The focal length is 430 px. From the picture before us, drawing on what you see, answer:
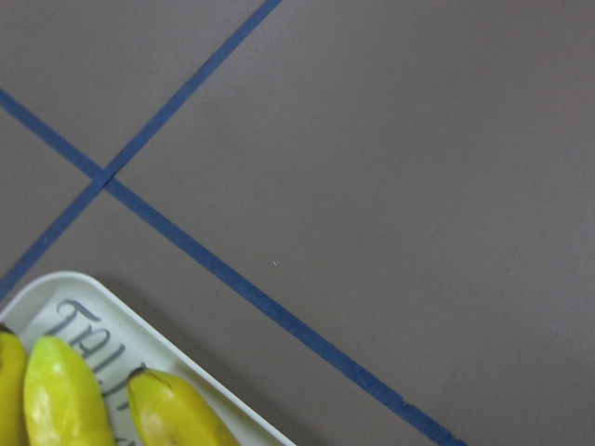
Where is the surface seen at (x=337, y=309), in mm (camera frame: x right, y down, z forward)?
(26, 55, 281)

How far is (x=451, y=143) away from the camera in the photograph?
311 millimetres

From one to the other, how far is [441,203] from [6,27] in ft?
1.207

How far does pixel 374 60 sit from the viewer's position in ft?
1.088

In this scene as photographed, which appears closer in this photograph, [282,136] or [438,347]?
[438,347]

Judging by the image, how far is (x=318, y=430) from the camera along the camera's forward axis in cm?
26.2

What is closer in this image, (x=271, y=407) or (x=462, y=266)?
(x=271, y=407)

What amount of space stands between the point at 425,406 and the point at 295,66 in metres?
0.255

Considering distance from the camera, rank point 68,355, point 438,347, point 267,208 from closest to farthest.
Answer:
point 68,355, point 438,347, point 267,208

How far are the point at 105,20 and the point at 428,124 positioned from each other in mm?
268

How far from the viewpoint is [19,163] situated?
0.314 metres

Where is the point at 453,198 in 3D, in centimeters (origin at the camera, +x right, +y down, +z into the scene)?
(10.8, -1.9, 30.0)

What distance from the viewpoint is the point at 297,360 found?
10.75 inches

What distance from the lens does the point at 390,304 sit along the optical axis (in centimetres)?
28.1

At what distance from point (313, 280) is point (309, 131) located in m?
0.109

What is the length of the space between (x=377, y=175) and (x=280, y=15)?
155mm

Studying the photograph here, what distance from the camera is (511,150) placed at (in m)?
0.308

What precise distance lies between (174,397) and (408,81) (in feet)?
0.880

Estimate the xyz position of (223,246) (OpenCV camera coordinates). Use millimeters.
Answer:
(-51, 14, 294)

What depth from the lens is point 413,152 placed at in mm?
310

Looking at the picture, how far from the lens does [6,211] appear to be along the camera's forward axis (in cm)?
30.5

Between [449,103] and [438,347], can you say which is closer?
[438,347]

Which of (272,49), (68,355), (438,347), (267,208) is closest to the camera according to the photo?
(68,355)
